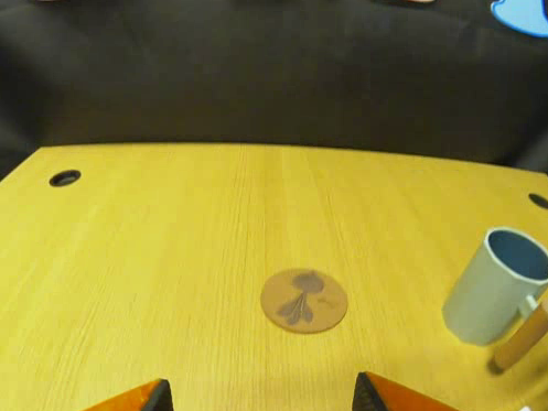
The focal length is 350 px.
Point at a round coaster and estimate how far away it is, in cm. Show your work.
Pixel: (301, 299)
Edges: (261, 301), (346, 301)
Apparent size = 346 − 261 = 85 px
True size ≈ 7.4 cm
Depth = focal length × true size / apparent size = 350 × 7.4 / 85 = 30.5 cm
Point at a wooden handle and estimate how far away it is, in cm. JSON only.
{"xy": [516, 345], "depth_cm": 21.0}
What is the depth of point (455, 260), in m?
0.370
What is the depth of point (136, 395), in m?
0.119
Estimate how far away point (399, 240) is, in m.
0.386
